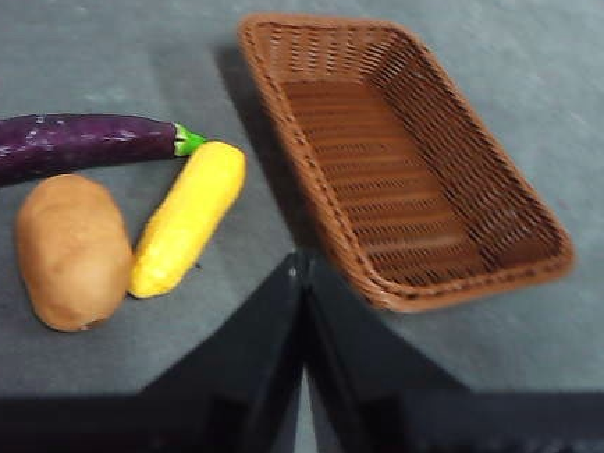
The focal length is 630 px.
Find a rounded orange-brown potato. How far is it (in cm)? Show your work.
Position in the image: (74, 248)
Edges: (53, 177), (93, 323)
Size in the image = √((93 - 53)² + (323 - 177)²) = 151 px
Real size ≈ 8.6 cm
Distance = focal length × real size / size in the image = 630 × 8.6 / 151 = 35.9 cm
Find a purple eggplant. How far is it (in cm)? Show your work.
Position in the image: (18, 149)
Edges: (72, 115), (81, 167)
Size in the image = √((81 - 72)² + (167 - 115)²) = 53 px
Real size ≈ 3.5 cm
Distance = focal length × real size / size in the image = 630 × 3.5 / 53 = 41.6 cm
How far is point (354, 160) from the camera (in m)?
0.537
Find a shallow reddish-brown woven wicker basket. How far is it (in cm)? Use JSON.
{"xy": [429, 219], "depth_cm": 51.7}
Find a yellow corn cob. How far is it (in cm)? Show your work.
Position in the image: (176, 234)
Edges: (160, 206), (209, 237)
Size in the image = √((209 - 160)² + (237 - 206)²) = 58 px
Real size ≈ 3.7 cm
Distance = focal length × real size / size in the image = 630 × 3.7 / 58 = 40.2 cm
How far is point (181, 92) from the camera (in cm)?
53.5
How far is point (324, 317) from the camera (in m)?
0.099
